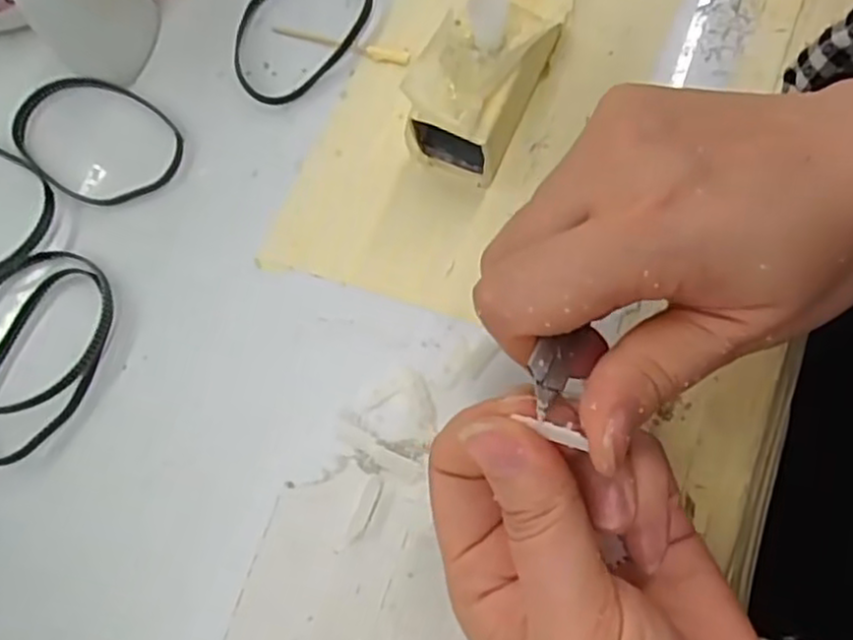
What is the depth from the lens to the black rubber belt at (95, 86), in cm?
28.7
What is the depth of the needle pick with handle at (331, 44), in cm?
29.9
